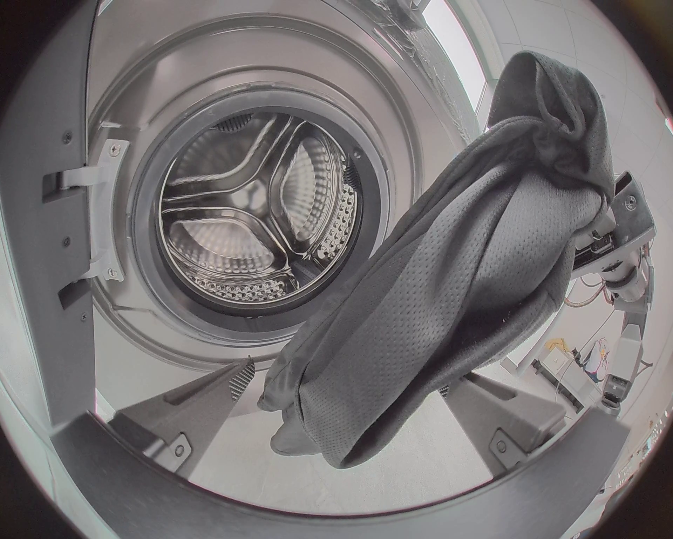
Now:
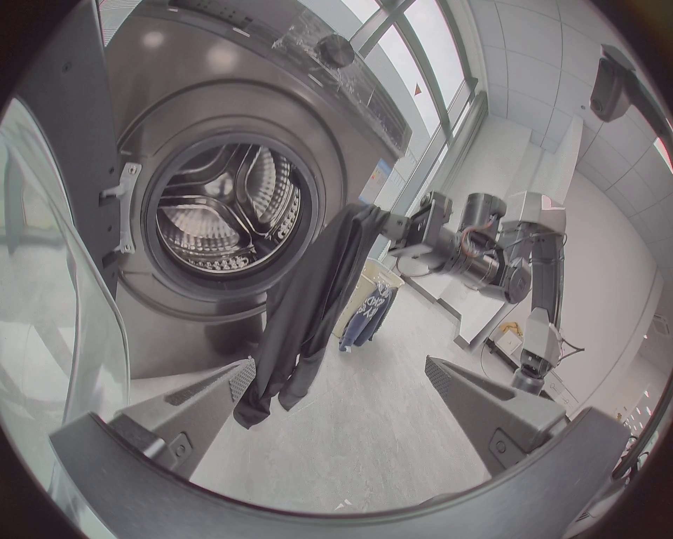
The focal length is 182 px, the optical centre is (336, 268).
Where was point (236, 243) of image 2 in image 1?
[269, 265]
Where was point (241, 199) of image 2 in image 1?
[276, 212]
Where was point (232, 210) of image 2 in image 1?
[265, 224]
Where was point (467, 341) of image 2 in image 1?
[515, 364]
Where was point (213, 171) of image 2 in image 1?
[243, 178]
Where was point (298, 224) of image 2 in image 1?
[355, 239]
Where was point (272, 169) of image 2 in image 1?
[310, 172]
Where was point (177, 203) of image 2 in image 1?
[201, 216]
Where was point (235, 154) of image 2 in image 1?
[269, 155]
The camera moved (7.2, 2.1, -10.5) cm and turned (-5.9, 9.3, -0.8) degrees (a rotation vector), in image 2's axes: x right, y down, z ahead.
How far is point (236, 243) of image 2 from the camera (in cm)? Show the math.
In image 1: (269, 265)
Lens distortion: too large to triangulate
Depth ≈ 59.0 cm
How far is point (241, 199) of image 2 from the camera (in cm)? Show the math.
In image 1: (276, 212)
Lens distortion: too large to triangulate
Depth ≈ 50.7 cm
